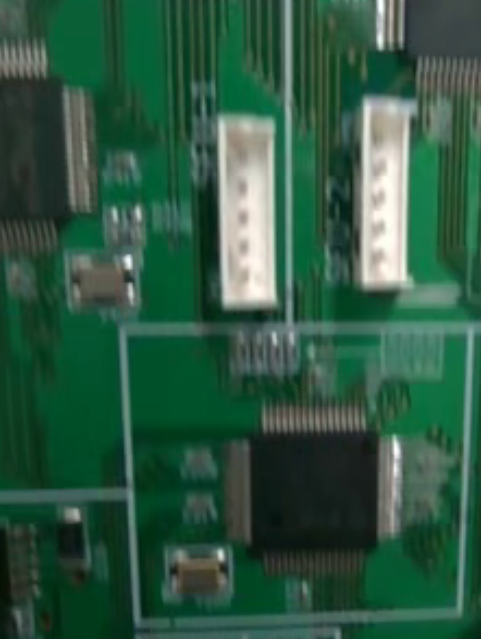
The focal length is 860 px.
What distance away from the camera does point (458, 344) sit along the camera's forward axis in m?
0.064

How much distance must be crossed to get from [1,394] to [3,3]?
1.05 inches

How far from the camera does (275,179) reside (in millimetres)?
63

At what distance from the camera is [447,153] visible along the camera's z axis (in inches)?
2.49

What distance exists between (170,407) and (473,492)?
0.024m

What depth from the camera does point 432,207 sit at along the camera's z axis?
0.064m

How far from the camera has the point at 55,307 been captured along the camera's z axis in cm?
6.4

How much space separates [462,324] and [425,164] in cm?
1.2

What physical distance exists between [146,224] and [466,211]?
23 mm

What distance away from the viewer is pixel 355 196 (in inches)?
2.50

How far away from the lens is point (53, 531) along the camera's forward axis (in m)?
0.065

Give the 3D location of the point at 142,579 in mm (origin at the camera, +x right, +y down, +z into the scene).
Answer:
(-8, 20, 66)

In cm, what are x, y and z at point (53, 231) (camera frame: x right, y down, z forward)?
(-1.3, -0.6, 6.4)

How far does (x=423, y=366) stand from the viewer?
0.211 ft
